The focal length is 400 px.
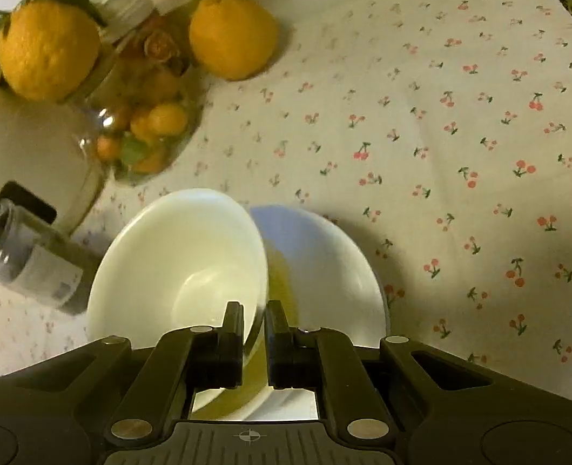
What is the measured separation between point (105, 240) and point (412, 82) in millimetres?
340

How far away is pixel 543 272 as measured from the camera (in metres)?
0.21

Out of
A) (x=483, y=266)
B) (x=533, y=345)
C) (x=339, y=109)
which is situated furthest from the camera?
(x=339, y=109)

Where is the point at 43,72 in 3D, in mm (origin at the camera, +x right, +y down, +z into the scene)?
(-201, -134, 274)

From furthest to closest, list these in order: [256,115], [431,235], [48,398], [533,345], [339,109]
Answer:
[256,115]
[339,109]
[431,235]
[533,345]
[48,398]

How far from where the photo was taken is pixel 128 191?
416mm

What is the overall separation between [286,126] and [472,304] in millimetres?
228

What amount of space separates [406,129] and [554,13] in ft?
0.70

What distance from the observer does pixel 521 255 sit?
0.730 feet

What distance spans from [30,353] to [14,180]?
192 mm

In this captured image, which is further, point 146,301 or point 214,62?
point 214,62

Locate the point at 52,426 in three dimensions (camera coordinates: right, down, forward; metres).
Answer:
(-0.036, 0.032, 0.051)

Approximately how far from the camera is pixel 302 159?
1.103 ft

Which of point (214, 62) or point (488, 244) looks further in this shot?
point (214, 62)

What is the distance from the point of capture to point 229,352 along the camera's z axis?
0.316 ft

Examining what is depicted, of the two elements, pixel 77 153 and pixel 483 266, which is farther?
pixel 77 153

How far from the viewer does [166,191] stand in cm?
38.1

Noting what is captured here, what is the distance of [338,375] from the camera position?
7.6 centimetres

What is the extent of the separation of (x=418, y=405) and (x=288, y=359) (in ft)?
0.12

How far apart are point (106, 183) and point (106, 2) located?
21.3 cm

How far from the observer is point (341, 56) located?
0.38 m

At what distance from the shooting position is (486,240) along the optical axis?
0.778 ft

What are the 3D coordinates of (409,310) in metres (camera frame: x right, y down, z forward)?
(0.077, 0.048, 0.240)
